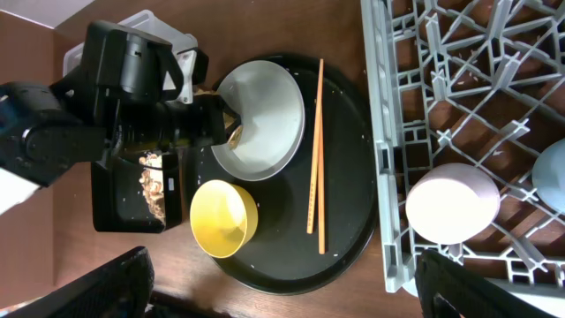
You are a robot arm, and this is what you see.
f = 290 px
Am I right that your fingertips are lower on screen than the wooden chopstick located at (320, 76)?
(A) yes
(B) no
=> (A) yes
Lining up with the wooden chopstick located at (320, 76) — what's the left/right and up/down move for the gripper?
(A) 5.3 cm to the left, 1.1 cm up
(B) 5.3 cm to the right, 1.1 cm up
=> (B) 5.3 cm to the right, 1.1 cm up
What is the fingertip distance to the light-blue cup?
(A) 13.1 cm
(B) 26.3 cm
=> (B) 26.3 cm
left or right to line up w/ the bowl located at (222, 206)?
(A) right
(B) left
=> (B) left
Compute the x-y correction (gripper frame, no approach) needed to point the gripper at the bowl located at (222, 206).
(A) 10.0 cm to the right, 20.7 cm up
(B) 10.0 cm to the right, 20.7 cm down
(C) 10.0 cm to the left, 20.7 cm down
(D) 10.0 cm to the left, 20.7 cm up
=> (C) 10.0 cm to the left, 20.7 cm down
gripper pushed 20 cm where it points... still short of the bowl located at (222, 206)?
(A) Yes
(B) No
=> (A) Yes
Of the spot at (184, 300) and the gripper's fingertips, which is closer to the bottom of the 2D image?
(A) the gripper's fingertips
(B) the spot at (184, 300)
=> (B) the spot at (184, 300)
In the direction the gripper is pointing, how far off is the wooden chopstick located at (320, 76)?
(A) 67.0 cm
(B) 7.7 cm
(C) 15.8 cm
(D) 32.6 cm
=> (D) 32.6 cm
